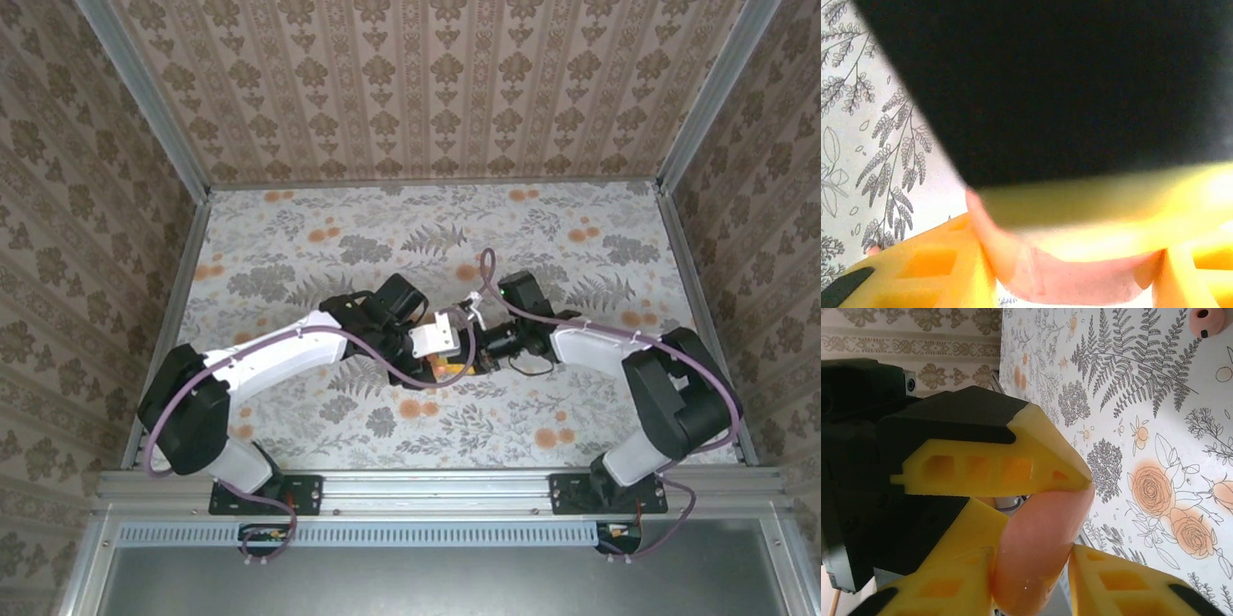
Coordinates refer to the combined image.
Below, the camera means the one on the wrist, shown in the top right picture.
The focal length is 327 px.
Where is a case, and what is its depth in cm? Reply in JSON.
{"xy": [1081, 271], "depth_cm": 6.5}
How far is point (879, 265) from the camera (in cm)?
6.4
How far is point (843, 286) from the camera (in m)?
0.057
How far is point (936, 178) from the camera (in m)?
0.185
